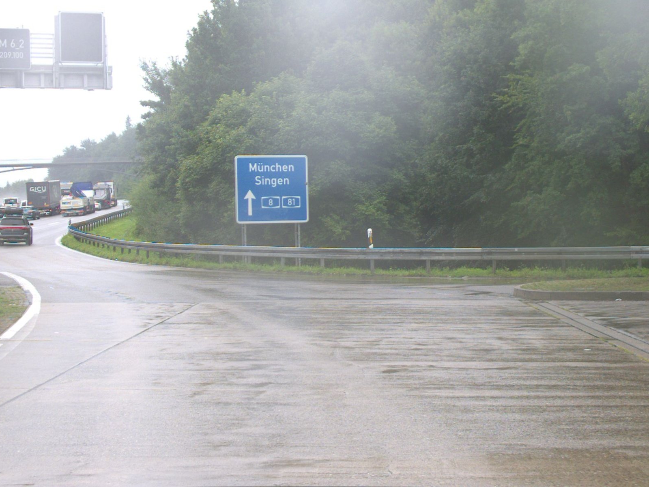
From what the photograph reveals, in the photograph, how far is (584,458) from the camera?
876cm

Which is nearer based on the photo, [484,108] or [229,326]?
[229,326]

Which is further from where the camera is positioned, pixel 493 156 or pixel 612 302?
pixel 493 156

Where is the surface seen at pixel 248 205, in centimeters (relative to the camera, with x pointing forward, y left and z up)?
(4647, 255, 128)

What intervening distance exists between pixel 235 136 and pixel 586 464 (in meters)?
43.9

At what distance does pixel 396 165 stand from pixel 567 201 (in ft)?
20.9

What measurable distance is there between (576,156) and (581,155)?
102 centimetres

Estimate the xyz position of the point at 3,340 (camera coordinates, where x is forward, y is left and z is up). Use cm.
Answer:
(1703, 395, -118)

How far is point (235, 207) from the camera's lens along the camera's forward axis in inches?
2077

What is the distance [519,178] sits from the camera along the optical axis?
5832cm

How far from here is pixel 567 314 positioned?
21.8m

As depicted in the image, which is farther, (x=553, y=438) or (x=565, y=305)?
(x=565, y=305)

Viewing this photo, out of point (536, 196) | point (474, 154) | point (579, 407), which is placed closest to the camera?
point (579, 407)

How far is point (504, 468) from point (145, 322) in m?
12.0

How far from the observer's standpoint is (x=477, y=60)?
216ft

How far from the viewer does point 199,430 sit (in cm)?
986

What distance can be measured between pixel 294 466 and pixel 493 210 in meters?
50.6

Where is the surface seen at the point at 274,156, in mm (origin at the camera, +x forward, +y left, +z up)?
(47014, 1680, 2923)

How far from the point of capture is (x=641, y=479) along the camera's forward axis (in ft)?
26.4

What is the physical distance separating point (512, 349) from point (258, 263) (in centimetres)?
2851

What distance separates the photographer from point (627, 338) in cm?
1766

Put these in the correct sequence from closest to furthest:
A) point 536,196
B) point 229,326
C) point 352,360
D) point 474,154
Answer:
point 352,360, point 229,326, point 536,196, point 474,154

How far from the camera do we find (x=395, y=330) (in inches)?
723
